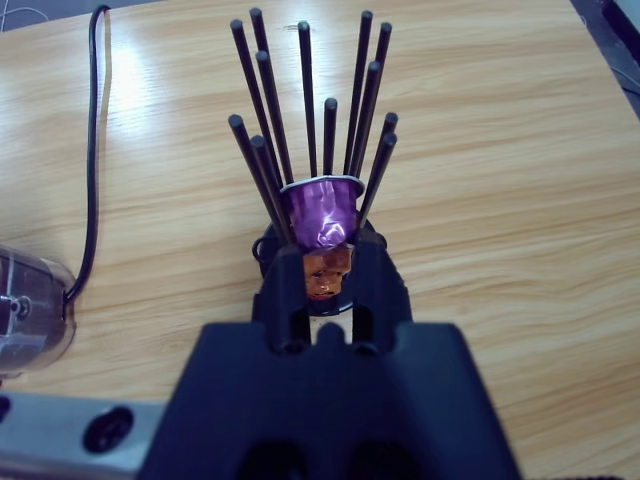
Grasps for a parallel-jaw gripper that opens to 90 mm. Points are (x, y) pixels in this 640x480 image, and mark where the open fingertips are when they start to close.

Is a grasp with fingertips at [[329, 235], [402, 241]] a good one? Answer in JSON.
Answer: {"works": false, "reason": "misses"}

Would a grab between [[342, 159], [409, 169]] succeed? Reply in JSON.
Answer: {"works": true}

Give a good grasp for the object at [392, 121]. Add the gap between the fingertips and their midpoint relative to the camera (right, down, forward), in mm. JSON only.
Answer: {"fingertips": [[344, 168], [405, 177]], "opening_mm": 28, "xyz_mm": [22, -37, 136]}

